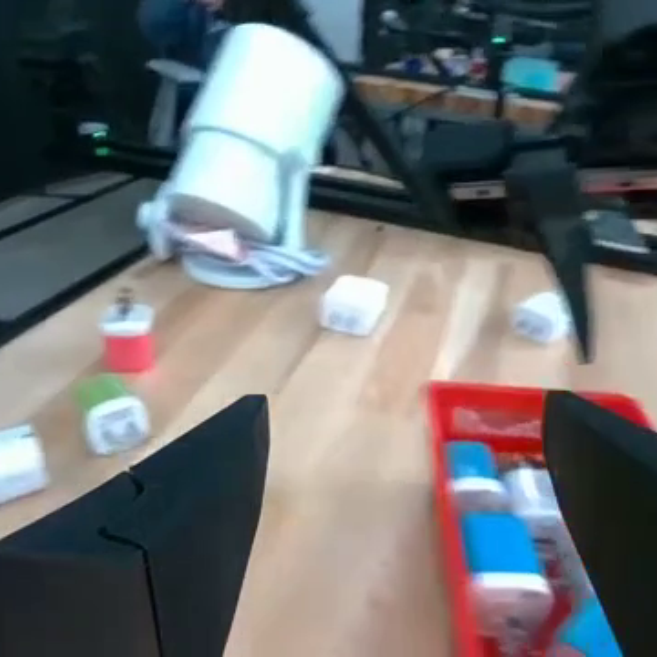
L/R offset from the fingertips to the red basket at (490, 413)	0.055 m right
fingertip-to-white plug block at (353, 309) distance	0.334 m
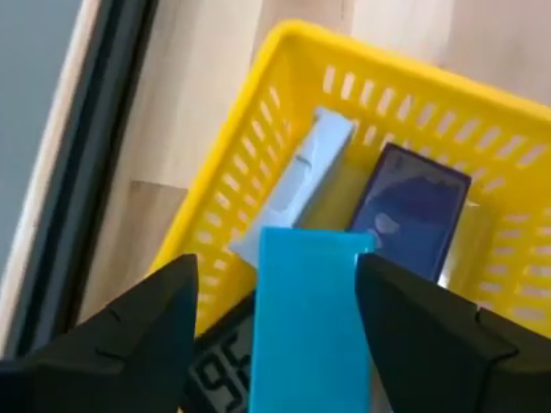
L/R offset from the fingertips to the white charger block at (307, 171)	0.013 m right
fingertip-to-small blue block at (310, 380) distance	0.035 m
